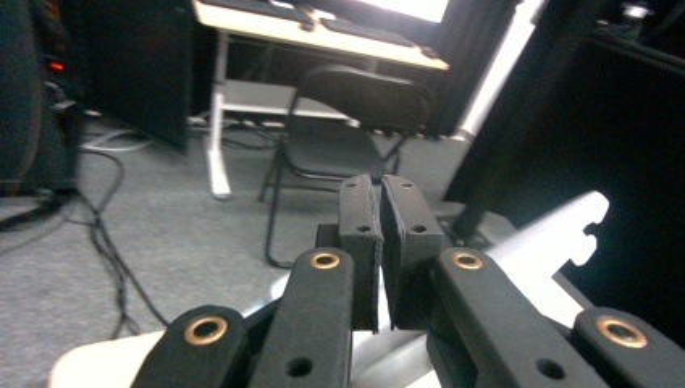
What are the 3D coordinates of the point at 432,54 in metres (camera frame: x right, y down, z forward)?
(0.396, -0.620, 1.545)

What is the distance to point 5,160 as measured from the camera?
1097 millimetres

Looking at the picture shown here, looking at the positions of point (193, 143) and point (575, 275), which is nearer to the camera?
point (575, 275)

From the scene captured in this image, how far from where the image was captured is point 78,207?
1.276 meters

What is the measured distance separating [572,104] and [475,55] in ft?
3.747

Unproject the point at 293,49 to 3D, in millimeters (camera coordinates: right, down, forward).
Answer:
(-250, -736, 1774)

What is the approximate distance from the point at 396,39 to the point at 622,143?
98.7 centimetres

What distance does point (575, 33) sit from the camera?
1.175 metres

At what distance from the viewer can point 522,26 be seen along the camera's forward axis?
2.371 m

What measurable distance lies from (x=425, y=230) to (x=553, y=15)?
1462 millimetres

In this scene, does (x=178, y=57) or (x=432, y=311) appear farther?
(x=178, y=57)

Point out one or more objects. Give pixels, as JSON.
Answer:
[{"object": "white lid", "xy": [548, 235]}]

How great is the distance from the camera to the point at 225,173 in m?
1.671

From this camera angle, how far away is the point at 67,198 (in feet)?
4.200

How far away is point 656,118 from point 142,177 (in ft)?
6.577

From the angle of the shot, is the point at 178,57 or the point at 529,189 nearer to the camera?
the point at 178,57

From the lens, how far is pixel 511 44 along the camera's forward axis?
2.446 m

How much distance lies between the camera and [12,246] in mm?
1084
